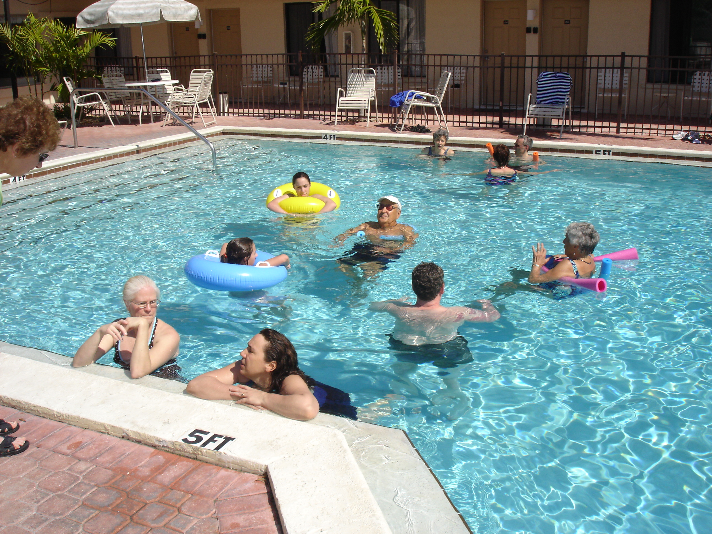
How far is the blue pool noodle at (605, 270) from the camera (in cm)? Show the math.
Edge pixels: (608, 258), (603, 278)
Real size ≈ 18.8 cm
Apparent size = sqrt((608 - 603)^2 + (278 - 258)^2) = 21 px
Focal length ≈ 630 px
Depth = focal length * real size / apparent size = 630 * 18.8 / 21 = 564.0 cm
